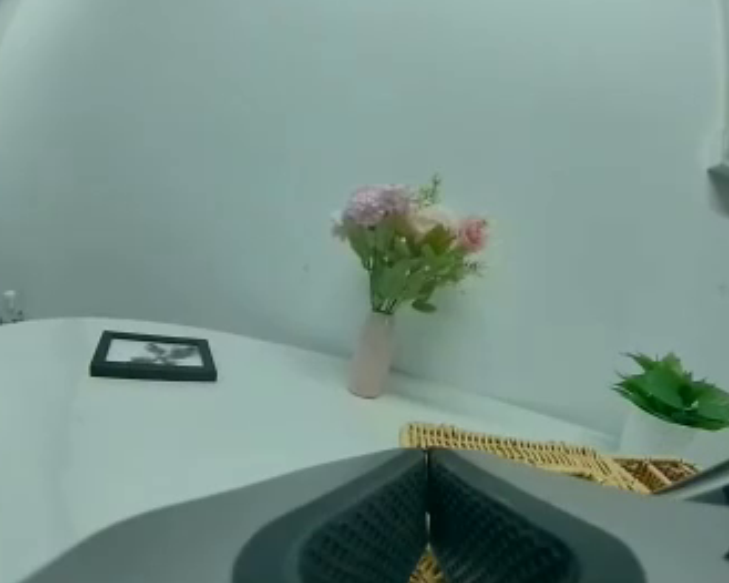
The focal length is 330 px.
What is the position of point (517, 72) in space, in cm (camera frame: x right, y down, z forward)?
(27.7, -42.6, 52.7)

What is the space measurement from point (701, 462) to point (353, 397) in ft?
2.53

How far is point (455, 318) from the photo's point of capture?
0.59 meters

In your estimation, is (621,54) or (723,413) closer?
(723,413)

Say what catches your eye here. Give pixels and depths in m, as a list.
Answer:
- box (530,448): 0.234 m

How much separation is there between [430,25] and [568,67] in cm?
28.9

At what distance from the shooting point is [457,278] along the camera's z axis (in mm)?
503

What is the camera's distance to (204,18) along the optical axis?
70.4 cm

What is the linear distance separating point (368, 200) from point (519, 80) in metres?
0.42

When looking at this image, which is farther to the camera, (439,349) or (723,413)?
(439,349)

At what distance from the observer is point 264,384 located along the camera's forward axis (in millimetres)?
467

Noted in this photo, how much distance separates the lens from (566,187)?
522mm

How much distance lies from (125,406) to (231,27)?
0.83 metres

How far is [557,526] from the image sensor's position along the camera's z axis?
0.05 m

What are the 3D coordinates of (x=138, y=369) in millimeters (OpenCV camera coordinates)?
(-284, 95, 388)

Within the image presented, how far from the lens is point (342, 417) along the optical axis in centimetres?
42.6

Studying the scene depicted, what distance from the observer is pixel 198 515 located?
0.07 meters
